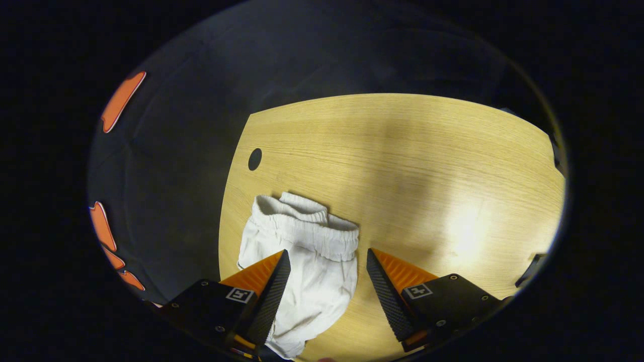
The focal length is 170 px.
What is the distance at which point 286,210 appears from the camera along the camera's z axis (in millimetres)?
217

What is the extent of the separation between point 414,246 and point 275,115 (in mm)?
392

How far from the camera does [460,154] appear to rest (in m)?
0.13

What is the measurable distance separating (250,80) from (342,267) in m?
0.55

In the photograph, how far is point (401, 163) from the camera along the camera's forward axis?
0.544 feet

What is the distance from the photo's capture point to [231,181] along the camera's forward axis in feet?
1.31

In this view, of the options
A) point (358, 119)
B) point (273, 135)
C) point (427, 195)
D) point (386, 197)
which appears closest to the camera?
point (427, 195)

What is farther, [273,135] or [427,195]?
[273,135]

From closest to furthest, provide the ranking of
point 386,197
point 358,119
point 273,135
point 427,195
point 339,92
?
point 427,195, point 386,197, point 358,119, point 273,135, point 339,92

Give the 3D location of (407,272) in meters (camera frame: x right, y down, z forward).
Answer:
(0.060, 0.071, 0.088)

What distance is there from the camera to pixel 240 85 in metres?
0.34

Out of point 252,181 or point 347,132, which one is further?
point 252,181

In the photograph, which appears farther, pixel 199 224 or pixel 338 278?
pixel 199 224

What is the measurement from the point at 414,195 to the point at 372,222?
5.9 cm

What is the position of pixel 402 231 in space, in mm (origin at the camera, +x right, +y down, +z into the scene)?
(85, 56, 152)

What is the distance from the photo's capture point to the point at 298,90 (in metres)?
0.44

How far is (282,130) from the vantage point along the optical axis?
0.30 metres

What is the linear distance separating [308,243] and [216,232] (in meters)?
0.41

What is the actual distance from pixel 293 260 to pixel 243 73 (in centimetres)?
52.8

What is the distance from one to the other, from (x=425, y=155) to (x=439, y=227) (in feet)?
0.29

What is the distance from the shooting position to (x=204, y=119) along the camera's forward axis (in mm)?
296

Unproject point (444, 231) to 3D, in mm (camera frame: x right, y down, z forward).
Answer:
(124, 54, 125)

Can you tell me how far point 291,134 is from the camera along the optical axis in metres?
0.29
